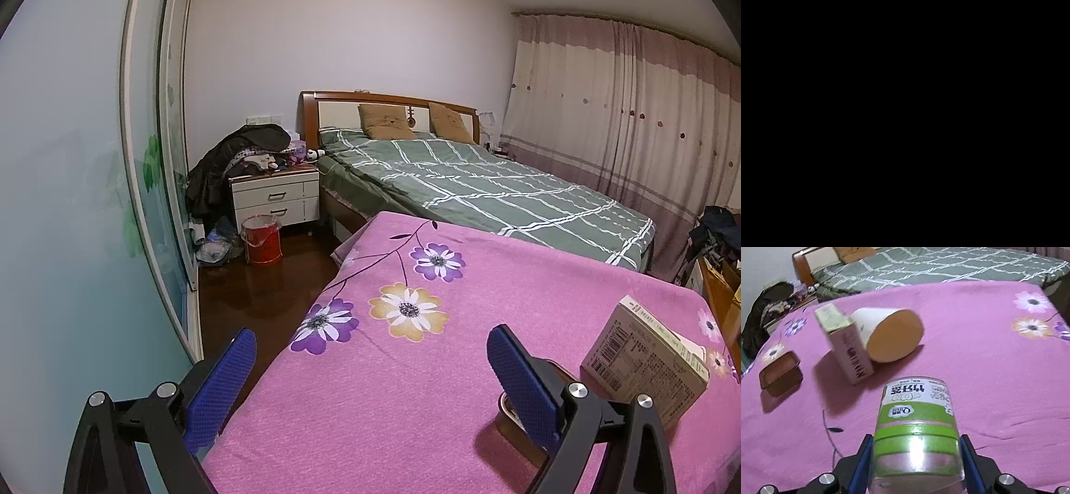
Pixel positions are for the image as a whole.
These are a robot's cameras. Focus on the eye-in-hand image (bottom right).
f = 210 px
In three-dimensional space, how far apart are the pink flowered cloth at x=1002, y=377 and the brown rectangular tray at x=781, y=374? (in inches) 11.1 inches.
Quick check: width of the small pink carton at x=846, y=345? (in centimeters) 3.2 centimeters.
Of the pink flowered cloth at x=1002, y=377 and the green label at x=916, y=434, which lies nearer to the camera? The green label.
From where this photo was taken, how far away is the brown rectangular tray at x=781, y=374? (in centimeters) 24.4 centimeters.
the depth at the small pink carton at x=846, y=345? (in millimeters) 205 millimeters.
